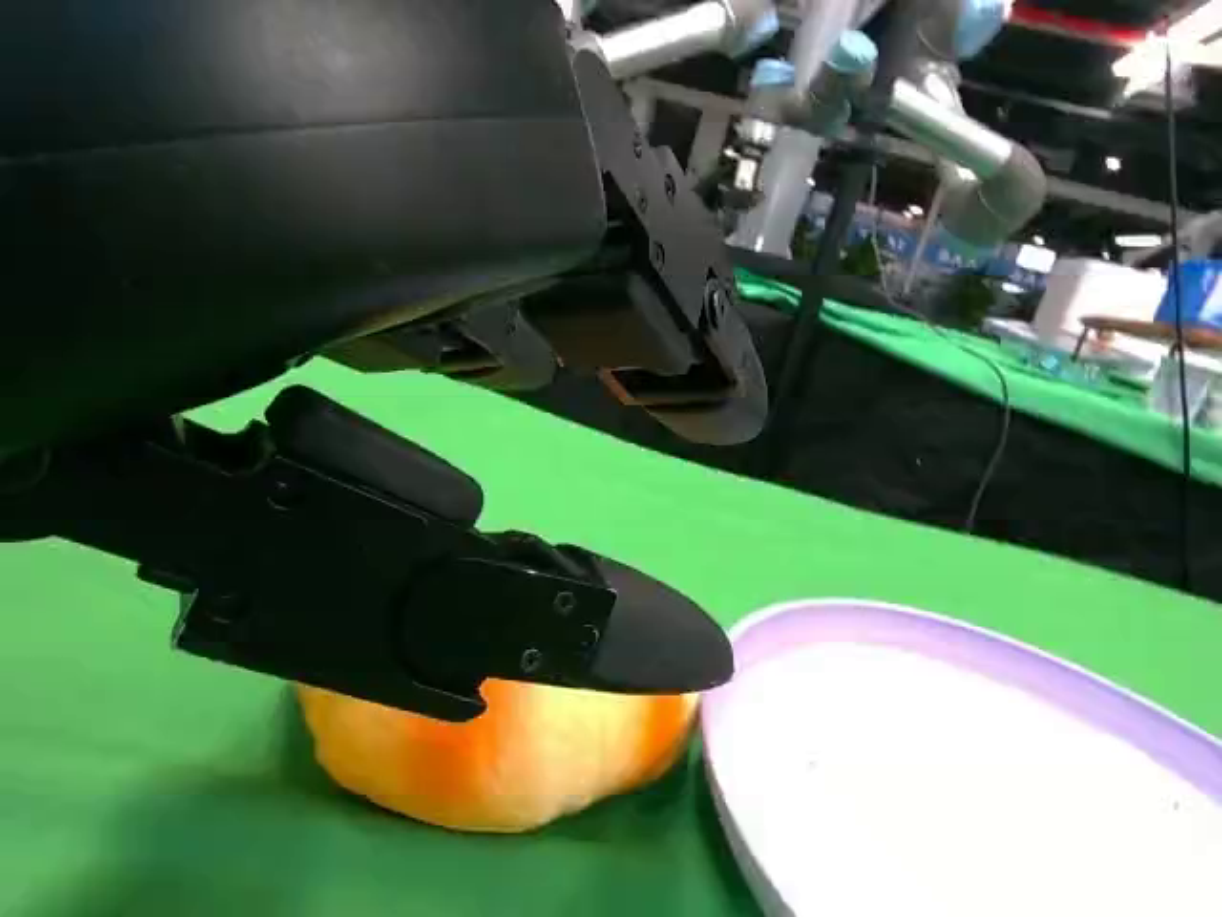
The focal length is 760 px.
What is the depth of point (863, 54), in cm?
123.7
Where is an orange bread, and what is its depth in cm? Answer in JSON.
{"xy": [501, 747], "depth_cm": 15.1}
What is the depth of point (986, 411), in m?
0.77
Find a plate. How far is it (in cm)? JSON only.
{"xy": [991, 660], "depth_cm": 27.4}
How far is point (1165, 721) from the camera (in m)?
0.25
